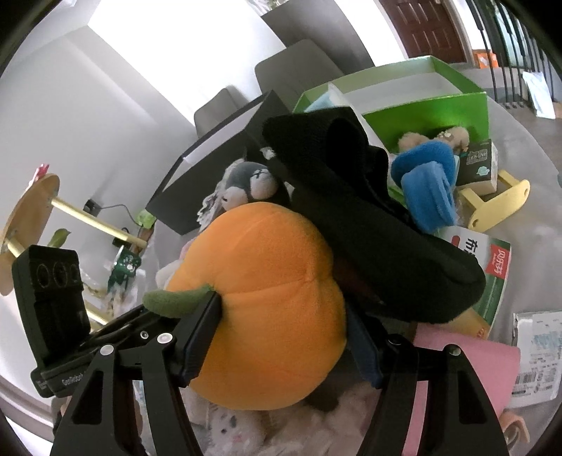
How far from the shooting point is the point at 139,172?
100.1cm

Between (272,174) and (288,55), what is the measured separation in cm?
110.8

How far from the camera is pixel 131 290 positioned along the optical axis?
51.7 cm

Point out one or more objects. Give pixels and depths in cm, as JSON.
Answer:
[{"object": "green box", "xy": [438, 105], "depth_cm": 14.0}]

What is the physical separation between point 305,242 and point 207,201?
241 mm

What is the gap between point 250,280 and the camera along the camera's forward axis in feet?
0.34

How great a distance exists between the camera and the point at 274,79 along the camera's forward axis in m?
0.92

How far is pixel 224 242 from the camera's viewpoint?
114 mm

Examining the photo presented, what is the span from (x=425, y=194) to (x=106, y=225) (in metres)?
0.78

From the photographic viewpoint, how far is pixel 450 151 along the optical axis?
10.7cm

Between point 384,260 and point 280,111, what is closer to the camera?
point 384,260

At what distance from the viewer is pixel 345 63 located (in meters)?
0.83

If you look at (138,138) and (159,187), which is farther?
(138,138)

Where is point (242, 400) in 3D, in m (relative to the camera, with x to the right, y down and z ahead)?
(-0.020, 0.091, 0.097)

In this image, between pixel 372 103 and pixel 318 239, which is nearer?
pixel 318 239

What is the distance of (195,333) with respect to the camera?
7.7 cm

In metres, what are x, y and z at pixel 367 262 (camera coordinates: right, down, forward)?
(0.037, 0.010, 0.085)
